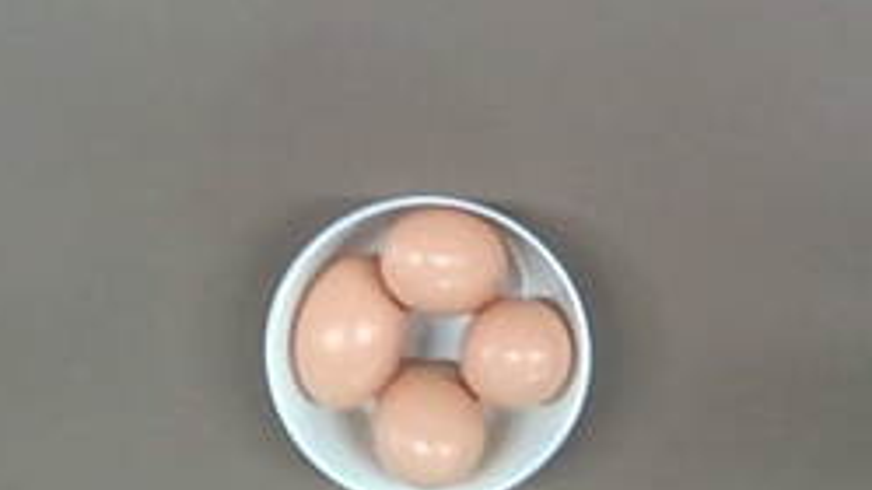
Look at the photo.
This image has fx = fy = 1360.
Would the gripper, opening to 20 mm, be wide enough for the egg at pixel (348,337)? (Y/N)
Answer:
N
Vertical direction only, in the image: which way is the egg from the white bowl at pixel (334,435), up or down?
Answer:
Up
